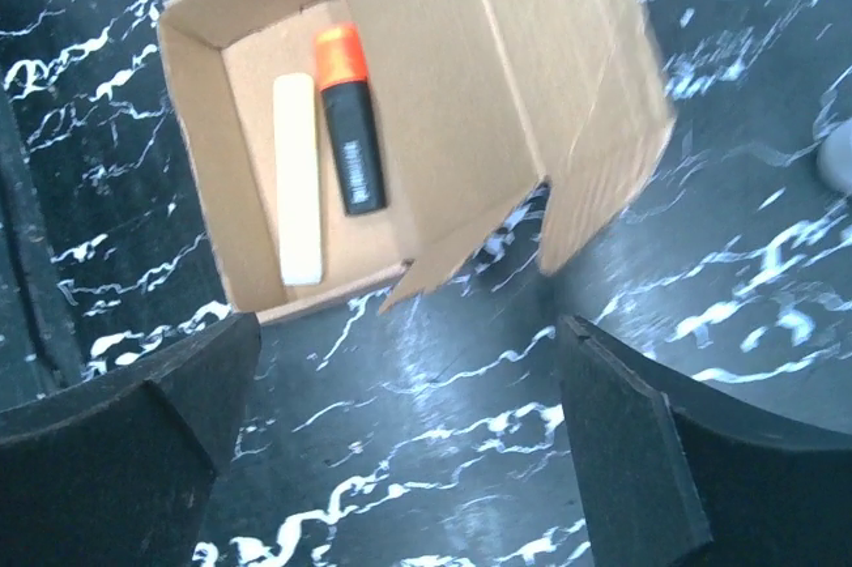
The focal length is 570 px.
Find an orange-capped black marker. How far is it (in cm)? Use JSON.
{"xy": [340, 60], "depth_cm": 31.4}
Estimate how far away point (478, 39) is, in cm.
20.3
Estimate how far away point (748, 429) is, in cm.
6.9
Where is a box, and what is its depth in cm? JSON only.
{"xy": [518, 82], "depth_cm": 19.1}
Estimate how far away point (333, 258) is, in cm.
32.5
